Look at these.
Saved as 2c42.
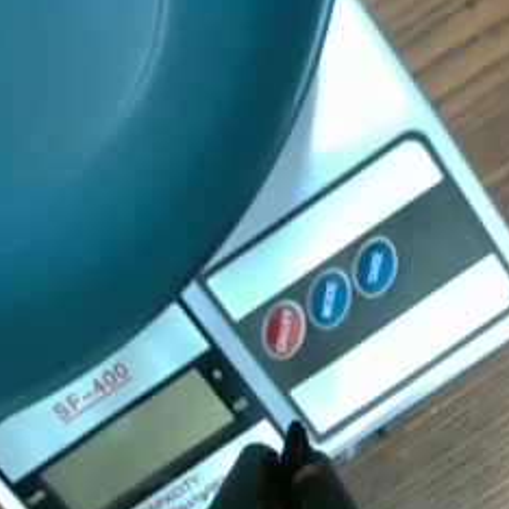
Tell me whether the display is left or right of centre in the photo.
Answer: left
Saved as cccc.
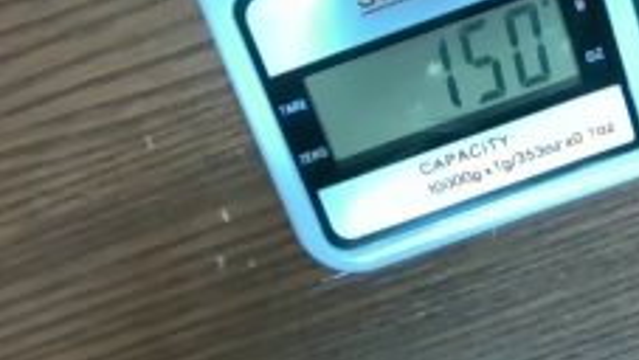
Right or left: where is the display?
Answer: right
